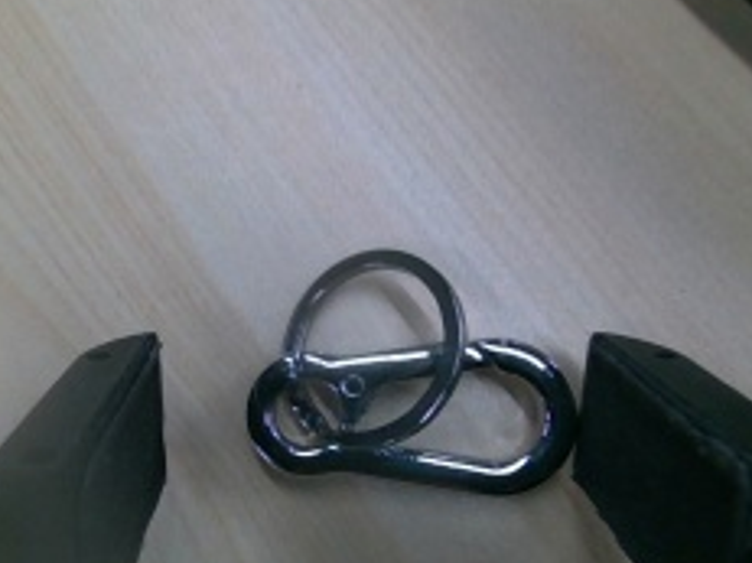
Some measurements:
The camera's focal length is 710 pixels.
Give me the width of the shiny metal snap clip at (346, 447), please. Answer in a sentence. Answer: In reality, the shiny metal snap clip at (346, 447) is 4.4 cm wide.
